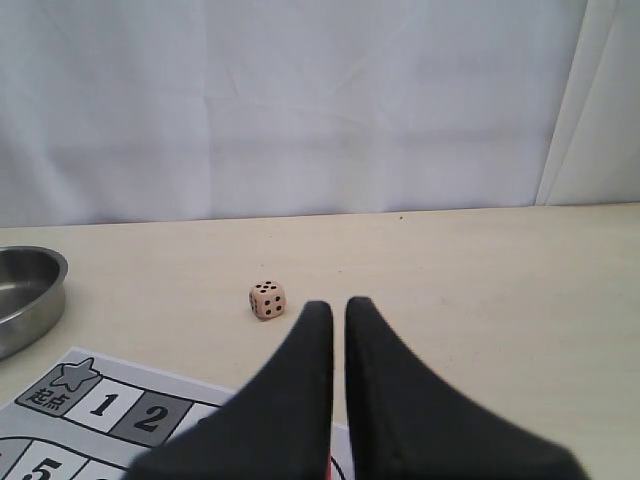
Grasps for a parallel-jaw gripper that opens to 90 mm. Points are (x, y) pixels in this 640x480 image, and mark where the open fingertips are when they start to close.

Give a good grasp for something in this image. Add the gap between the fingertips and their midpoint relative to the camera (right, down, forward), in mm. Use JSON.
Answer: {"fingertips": [[240, 310], [296, 304]], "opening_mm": 57, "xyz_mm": [-52, 89, 506]}

